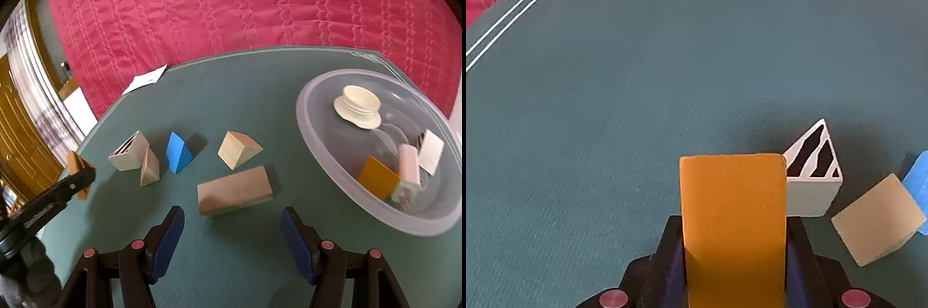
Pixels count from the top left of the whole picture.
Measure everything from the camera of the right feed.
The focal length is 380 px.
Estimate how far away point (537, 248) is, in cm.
14.6
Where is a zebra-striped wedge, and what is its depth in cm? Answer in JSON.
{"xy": [814, 170], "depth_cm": 16.3}
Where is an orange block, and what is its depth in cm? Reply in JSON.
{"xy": [734, 241], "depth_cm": 10.1}
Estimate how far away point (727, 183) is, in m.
0.100
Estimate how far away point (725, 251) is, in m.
0.101
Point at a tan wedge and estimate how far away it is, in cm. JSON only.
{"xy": [879, 219], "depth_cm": 16.4}
